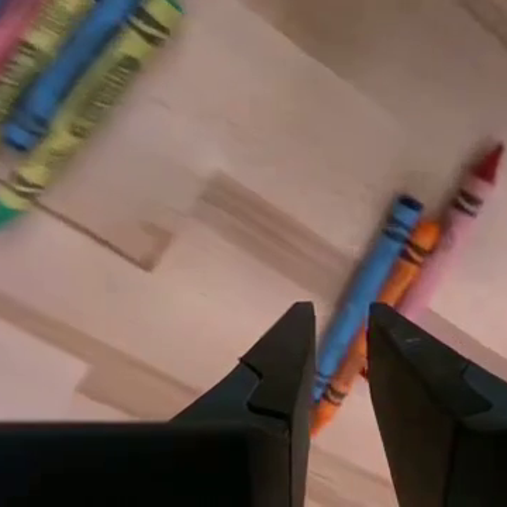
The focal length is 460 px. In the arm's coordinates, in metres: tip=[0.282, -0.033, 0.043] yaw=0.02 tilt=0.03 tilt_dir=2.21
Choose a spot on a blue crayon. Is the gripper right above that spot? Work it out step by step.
Blue crayon: at (372, 275)
Spot straight below the gripper: (339, 256)
Error right in the image ≈ 0.011 m
Error up in the image ≈ -0.005 m
Image right, in the arm's axes = (cos(yaw), sin(yaw)) = (cos(0.02), sin(0.02)) = (1.000, 0.020)
Image up, in the arm's axes = (-sin(yaw), cos(yaw)) = (-0.020, 1.000)
Move = error right × image right + error up × image up = 0.011 × (1.000, 0.020) + (-0.005) × (-0.020, 1.000) = (0.011, -0.005) m
New position = tip + move = (0.282, -0.033) + (0.011, -0.005) = (0.293, -0.038) m
Length of the move = √(0.011² + (-0.005)²) = 0.012 m
Lined up (within 0.02 m)? 0.012 < 0.02, so yes
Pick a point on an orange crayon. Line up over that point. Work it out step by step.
Orange crayon: at (426, 234)
Spot straight below the gripper: (339, 256)
Error right in the image ≈ 0.027 m
Error up in the image ≈ 0.009 m
Image right, in the arm's axes = (cos(yaw), sin(yaw)) = (cos(0.02), sin(0.02)) = (1.000, 0.020)
Image up, in the arm's axes = (-sin(yaw), cos(yaw)) = (-0.020, 1.000)
Move = error right × image right + error up × image up = 0.027 × (1.000, 0.020) + 0.009 × (-0.020, 1.000) = (0.027, 0.010) m
New position = tip + move = (0.282, -0.033) + (0.027, 0.010) = (0.309, -0.023) m
Length of the move = √(0.027² + 0.010²) = 0.029 m
Lined up before the move (within 0.02 m)? 0.029 ≥ 0.02, so no
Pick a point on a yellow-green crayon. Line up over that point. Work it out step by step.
Yellow-green crayon: at (93, 90)
Spot straight below the gripper: (339, 256)
Error right in the image ≈ -0.072 m
Error up in the image ≈ 0.053 m
Image right, in the arm's axes = (cos(yaw), sin(yaw)) = (cos(0.02), sin(0.02)) = (1.000, 0.020)
Image up, in the arm's axes = (-sin(yaw), cos(yaw)) = (-0.020, 1.000)
Move = error right × image right + error up × image up = -0.072 × (1.000, 0.020) + 0.053 × (-0.020, 1.000) = (-0.073, 0.052) m
New position = tip + move = (0.282, -0.033) + (-0.073, 0.052) = (0.209, 0.019) m
Length of the move = √((-0.073)² + 0.052²) = 0.090 m
Lined up before the move (within 0.02 m)? 0.090 ≥ 0.02, so no
